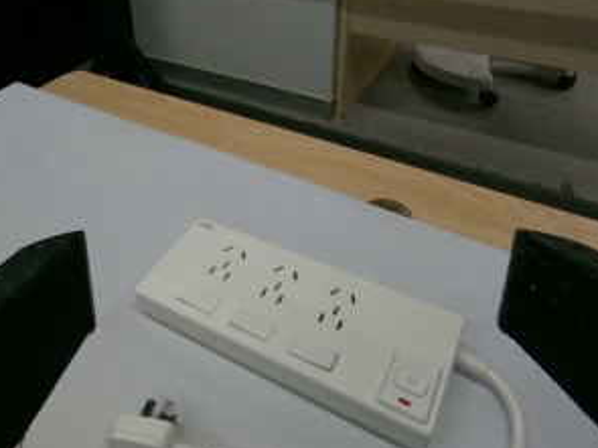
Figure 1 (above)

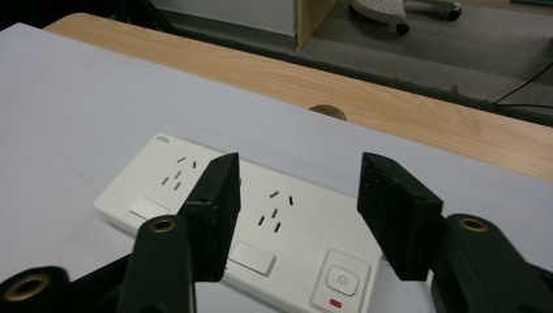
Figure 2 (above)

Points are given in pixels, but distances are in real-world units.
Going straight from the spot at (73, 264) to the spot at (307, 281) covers 18.0 centimeters.
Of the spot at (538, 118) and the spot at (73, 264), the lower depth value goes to the spot at (73, 264).
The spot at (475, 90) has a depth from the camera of 122.8 centimeters.
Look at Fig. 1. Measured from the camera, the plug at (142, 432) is 23.1 centimeters away.
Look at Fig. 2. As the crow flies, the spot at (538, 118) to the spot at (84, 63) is 148.9 centimeters.
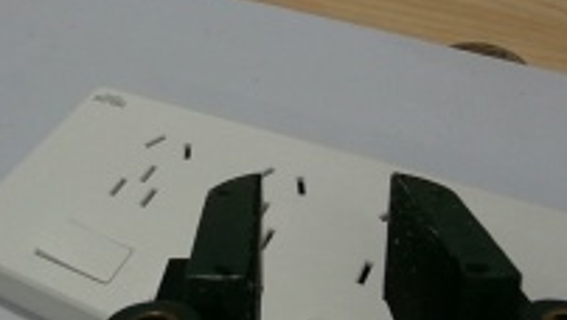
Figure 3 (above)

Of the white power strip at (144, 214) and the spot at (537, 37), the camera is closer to the white power strip at (144, 214).
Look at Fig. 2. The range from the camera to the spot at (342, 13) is 172.3 centimeters.
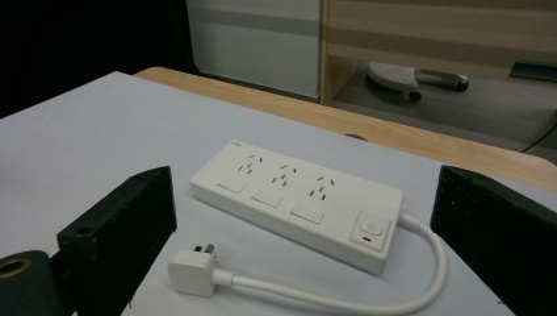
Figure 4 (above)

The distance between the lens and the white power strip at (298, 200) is 28.3 centimeters.
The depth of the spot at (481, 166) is 37.1 centimeters.
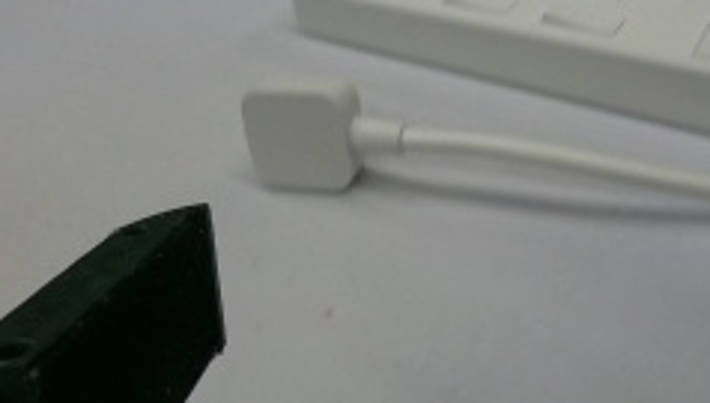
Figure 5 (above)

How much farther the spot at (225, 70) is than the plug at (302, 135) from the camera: 8.5 centimeters.
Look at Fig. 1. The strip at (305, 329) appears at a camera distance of 28.8 centimeters.
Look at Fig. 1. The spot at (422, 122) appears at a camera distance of 164.8 centimeters.
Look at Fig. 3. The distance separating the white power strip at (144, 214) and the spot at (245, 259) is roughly 12.3 centimeters.
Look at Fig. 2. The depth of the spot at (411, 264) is 7.4 centimeters.
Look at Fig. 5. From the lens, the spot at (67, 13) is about 37.4 centimeters away.
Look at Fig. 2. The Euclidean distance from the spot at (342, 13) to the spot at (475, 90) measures 89.6 centimeters.
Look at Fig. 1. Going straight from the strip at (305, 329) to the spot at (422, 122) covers 149.6 centimeters.
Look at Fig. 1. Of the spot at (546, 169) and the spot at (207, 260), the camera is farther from the spot at (546, 169).
